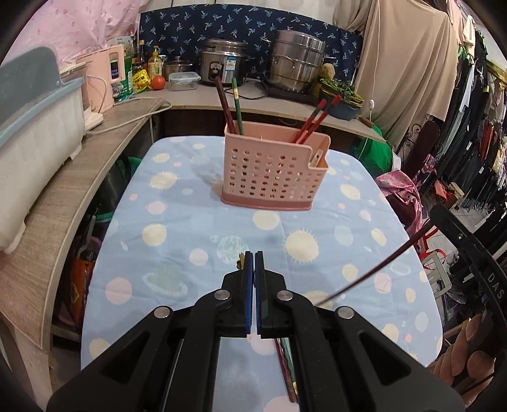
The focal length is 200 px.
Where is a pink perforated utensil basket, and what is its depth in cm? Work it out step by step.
Pixel: (274, 171)
Endpoints: (223, 161), (325, 173)
Span in pixels = √((325 - 223)² + (173 - 161)²) = 103 px
Real span ≈ 17.9 cm
Distance = focal length · real span / span in pixels = 200 · 17.9 / 103 = 34.8 cm
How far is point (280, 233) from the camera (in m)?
0.345
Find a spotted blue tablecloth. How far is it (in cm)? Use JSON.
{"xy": [177, 228], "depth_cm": 31.9}
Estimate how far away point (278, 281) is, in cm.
9.3
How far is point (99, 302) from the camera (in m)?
0.199
